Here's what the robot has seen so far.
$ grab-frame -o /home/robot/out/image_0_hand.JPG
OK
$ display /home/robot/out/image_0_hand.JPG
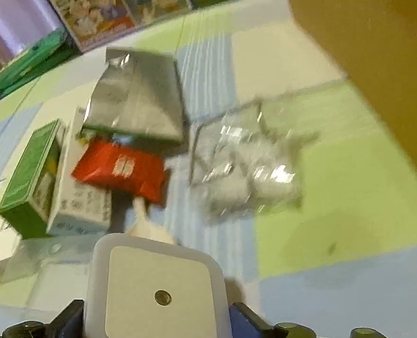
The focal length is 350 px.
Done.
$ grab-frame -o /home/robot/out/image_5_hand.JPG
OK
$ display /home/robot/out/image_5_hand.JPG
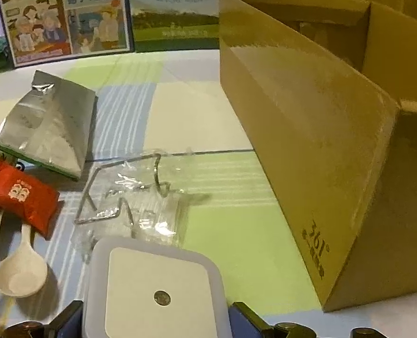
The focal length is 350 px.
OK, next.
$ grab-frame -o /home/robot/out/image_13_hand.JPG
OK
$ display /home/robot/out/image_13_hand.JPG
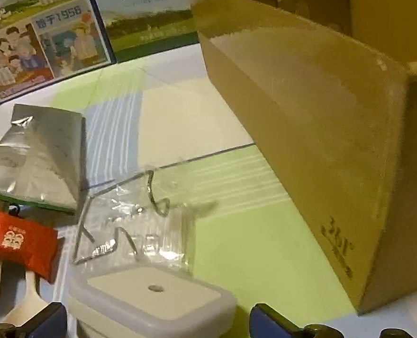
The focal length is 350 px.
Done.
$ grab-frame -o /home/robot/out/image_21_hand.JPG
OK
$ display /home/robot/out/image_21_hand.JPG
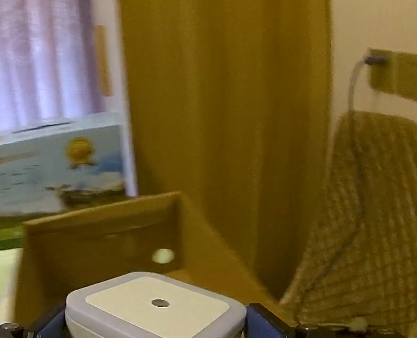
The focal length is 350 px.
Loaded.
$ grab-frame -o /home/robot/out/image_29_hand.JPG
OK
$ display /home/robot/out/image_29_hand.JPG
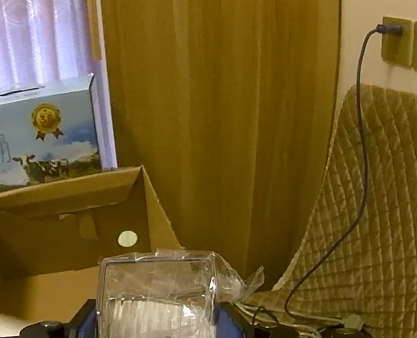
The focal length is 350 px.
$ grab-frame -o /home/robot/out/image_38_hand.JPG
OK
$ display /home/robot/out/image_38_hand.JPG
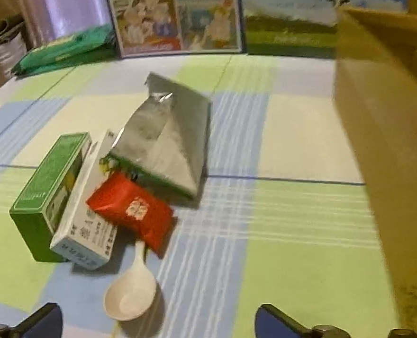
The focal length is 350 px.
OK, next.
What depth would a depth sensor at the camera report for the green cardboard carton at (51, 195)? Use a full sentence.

Judging by eye, the green cardboard carton at (51, 195) is 249 mm from the camera.

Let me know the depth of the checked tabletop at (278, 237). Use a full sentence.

The camera's distance to the checked tabletop at (278, 237) comes out to 272 mm.

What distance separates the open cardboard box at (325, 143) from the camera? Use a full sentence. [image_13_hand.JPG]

The image puts the open cardboard box at (325, 143) at a depth of 159 mm.

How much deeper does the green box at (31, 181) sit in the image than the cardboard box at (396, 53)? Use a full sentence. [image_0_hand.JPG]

The camera's distance to the green box at (31, 181) is greater than its distance to the cardboard box at (396, 53) by 53 mm.

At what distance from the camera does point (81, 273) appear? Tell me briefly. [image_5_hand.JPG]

The range from the camera to point (81, 273) is 209 mm.

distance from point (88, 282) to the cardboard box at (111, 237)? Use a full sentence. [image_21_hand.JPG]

The distance of point (88, 282) from the cardboard box at (111, 237) is about 79 mm.

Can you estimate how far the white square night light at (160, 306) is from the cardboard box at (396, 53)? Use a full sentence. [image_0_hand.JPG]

The cardboard box at (396, 53) and the white square night light at (160, 306) are 182 mm apart.

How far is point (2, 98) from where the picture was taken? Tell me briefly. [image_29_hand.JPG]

Point (2, 98) is at a depth of 496 mm.

